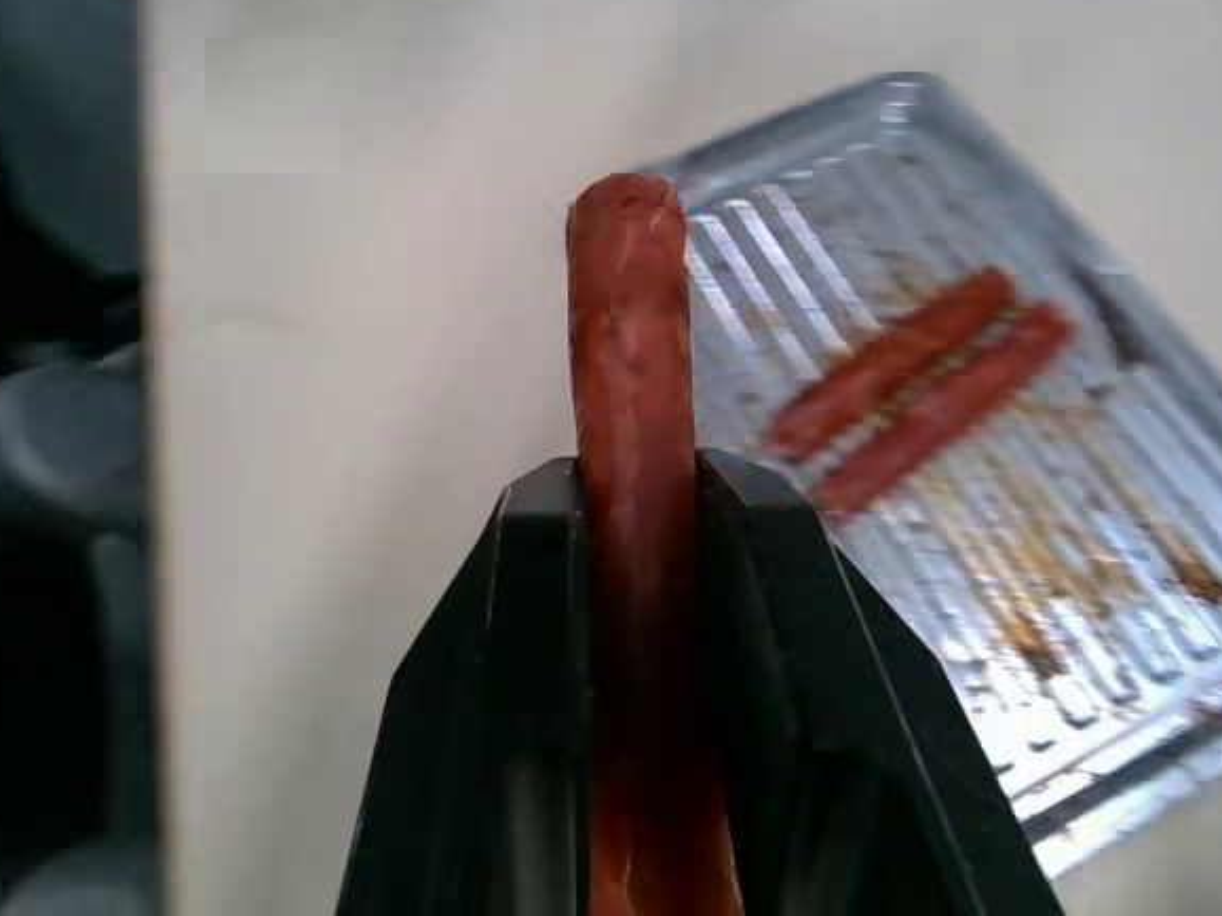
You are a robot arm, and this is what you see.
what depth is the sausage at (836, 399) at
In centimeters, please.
24.1 centimeters

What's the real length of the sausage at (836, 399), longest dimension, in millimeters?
92 millimeters

